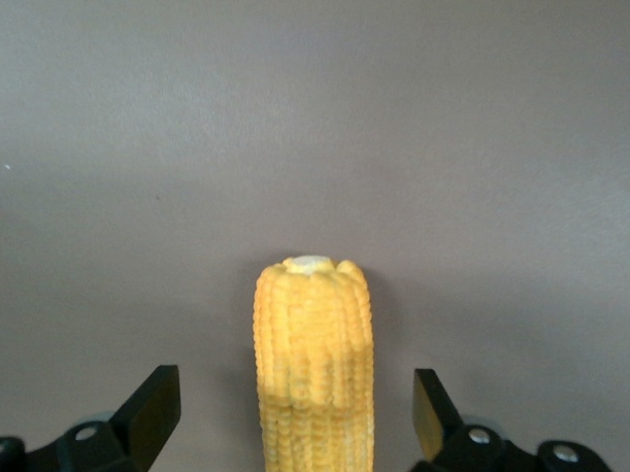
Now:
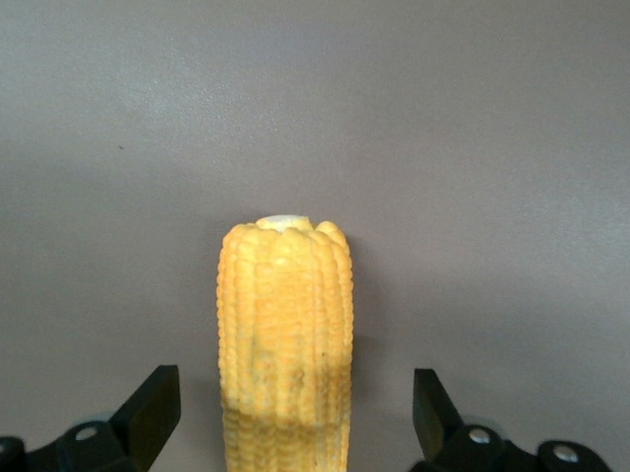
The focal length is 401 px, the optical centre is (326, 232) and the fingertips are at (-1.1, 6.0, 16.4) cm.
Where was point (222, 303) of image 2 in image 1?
[259, 338]
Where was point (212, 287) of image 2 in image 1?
[248, 319]
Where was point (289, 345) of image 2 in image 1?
[320, 374]
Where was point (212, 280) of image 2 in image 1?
[248, 311]
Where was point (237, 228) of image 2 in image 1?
[269, 271]
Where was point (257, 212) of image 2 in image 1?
[283, 251]
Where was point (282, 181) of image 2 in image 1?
[302, 221]
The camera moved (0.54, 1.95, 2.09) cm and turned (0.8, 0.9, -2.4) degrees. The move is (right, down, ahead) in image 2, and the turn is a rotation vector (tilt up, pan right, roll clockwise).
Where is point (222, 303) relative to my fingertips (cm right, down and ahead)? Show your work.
In image 1: (259, 338)
Lens distortion: small
With the camera's turn undone = (259, 338) rotated by (-0.8, -0.9, 2.4) degrees = (248, 341)
Parallax in y = 341 - 303 = 38 px
Pixels from centre = 341 - 232 = 109 px
Depth = (focal length · move down - pixels from centre · move ahead) / parallax = (401 · 1.95 - 109 · 2.09) / 38 = (781.95 - 227.81) / 38 = 554.14 / 38 = 14.6 cm
Right of the camera = (x - centre x) · depth / focal length = (222 - 326) · 14.6 / 401 = -3.8 cm
Down from the camera = (y - centre y) · depth / focal length = (303 - 232) · 14.6 / 401 = 2.6 cm
Offset = (right, down, depth) - fingertips = (-3.8, 2.6, 14.6) - (-1.1, 6.0, 16.4) = (-2.7, -3.4, -1.8) cm
Between the fingers? no
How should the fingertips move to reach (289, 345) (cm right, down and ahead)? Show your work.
In image 1: (320, 374)
Lens distortion: small
With the camera's turn undone = (320, 374) rotated by (-0.8, -0.9, 2.4) degrees = (308, 380)
Parallax in y = 380 - 345 = 35 px
Pixels from centre = 380 - 232 = 148 px
Depth = (focal length · move down - pixels from centre · move ahead) / parallax = (401 · 1.95 - 148 · 2.09) / 35 = (781.95 - 309.32) / 35 = 472.63 / 35 = 13.5 cm
Right of the camera = (x - centre x) · depth / focal length = (289 - 326) · 13.5 / 401 = -1.2 cm
Down from the camera = (y - centre y) · depth / focal length = (345 - 232) · 13.5 / 401 = 3.8 cm
Offset = (right, down, depth) - fingertips = (-1.2, 3.8, 13.5) - (-1.1, 6.0, 16.4) = (-0.1, -2.2, -2.9) cm
Between the fingers? no
